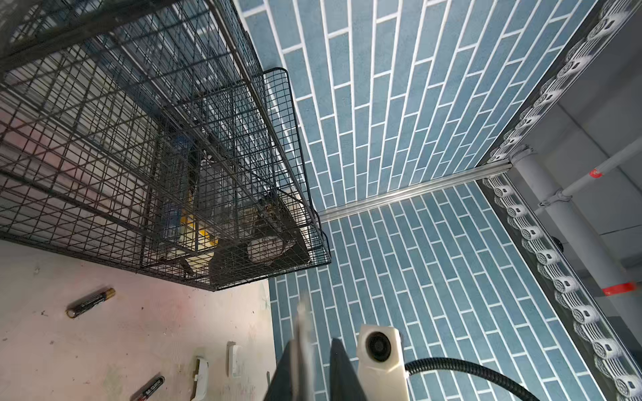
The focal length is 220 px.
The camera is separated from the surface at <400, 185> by 84.2 cm.
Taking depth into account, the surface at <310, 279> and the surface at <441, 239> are 47.5 cm apart.
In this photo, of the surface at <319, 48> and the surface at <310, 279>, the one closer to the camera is the surface at <319, 48>.
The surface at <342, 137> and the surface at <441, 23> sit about 26.6 cm from each other.
